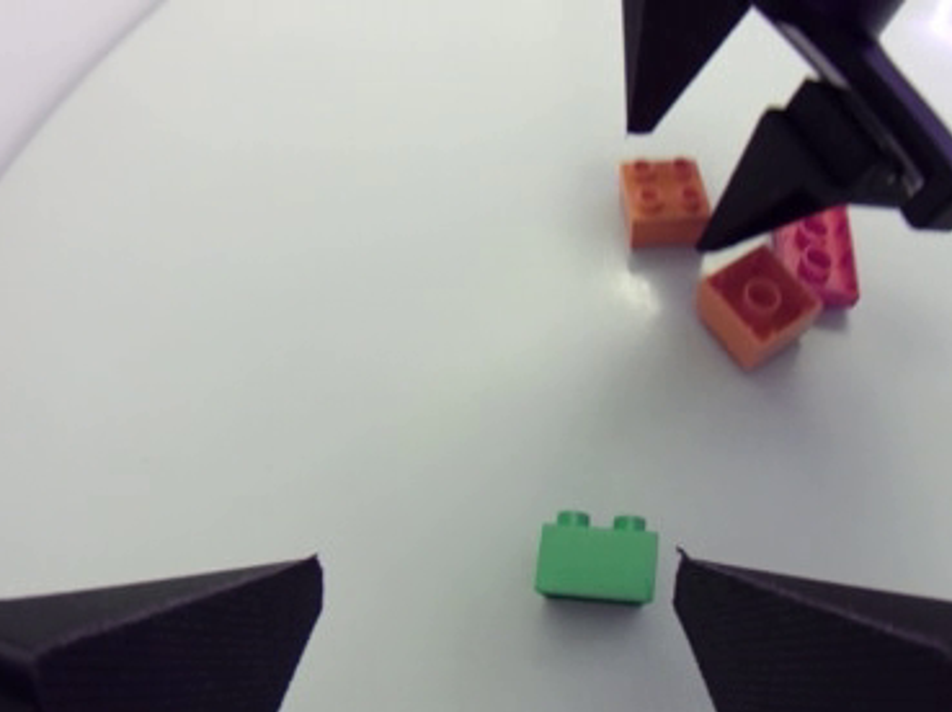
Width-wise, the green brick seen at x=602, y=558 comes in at 1.9 centimeters.
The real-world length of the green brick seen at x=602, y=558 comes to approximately 3.2 centimeters.
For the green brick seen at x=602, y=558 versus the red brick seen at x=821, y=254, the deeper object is the red brick.
